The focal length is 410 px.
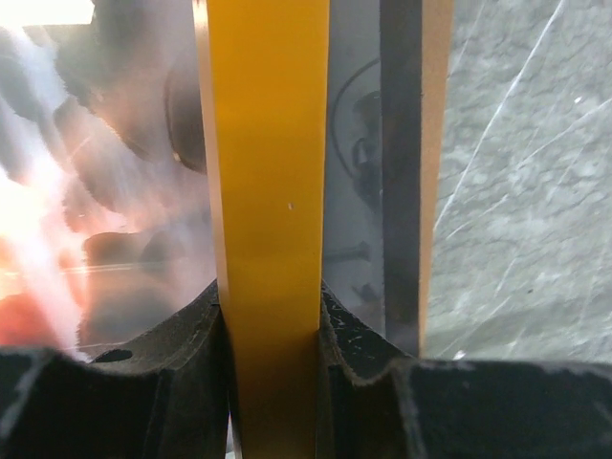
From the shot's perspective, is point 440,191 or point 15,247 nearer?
point 15,247

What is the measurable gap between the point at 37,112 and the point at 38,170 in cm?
2.2

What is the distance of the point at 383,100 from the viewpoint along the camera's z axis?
0.643ft

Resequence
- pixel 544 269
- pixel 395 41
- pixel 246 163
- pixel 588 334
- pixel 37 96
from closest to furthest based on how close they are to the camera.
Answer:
pixel 246 163, pixel 37 96, pixel 395 41, pixel 544 269, pixel 588 334

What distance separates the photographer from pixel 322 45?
0.236ft

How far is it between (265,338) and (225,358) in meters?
0.014

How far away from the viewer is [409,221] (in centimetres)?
22.9

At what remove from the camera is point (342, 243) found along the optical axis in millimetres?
220

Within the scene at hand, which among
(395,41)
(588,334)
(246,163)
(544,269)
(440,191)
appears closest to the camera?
(246,163)

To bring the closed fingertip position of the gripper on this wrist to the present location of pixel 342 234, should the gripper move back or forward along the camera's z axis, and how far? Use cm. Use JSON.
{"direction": "forward", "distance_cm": 6.9}

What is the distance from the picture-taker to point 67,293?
0.589 feet

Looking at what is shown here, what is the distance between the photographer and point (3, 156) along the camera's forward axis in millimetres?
152

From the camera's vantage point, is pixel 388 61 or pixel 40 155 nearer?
pixel 40 155

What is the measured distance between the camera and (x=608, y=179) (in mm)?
280

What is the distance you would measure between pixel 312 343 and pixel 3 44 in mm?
147

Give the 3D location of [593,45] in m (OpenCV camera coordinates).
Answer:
(0.159, -0.102, 0.232)

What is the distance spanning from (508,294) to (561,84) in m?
0.138

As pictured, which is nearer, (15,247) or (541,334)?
(15,247)

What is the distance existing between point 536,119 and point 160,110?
0.205 metres

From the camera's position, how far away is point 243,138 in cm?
7.6

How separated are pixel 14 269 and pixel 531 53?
0.885 feet

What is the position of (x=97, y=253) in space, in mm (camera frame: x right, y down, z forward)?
(-92, 11, 177)

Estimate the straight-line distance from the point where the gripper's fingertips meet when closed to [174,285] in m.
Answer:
0.071

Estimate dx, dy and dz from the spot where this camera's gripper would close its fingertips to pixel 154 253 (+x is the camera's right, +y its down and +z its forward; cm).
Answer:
(-5.8, -0.7, 3.7)

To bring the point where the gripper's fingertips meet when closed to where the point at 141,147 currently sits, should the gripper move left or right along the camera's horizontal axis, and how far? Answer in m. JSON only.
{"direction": "left", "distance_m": 0.057}

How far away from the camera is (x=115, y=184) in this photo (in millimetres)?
169

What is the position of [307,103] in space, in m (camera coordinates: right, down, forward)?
(0.000, -0.023, 0.075)
